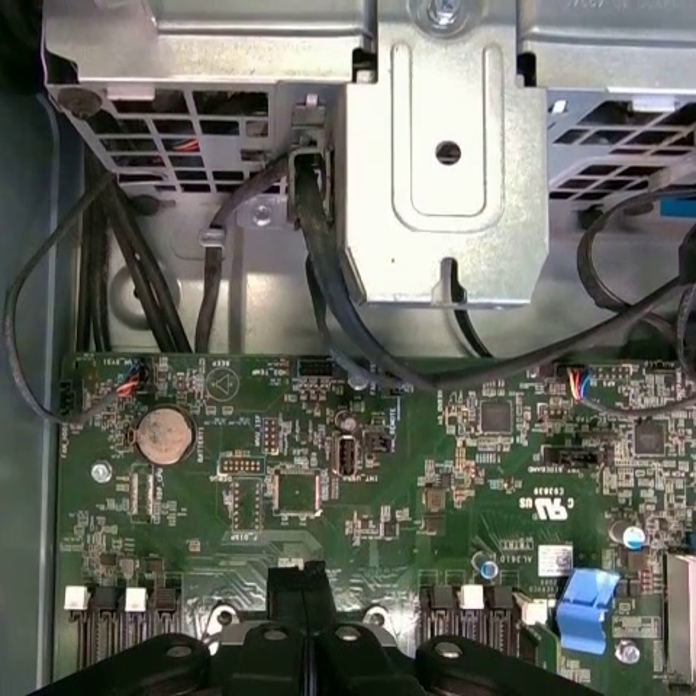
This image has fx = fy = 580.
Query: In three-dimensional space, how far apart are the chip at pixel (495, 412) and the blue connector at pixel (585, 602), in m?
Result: about 0.075 m
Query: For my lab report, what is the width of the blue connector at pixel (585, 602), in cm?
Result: about 1.8 cm
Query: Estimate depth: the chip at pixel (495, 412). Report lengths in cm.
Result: about 21.4 cm
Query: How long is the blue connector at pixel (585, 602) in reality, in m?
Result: about 0.030 m
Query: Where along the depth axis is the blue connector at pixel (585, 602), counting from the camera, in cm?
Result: about 20.7 cm
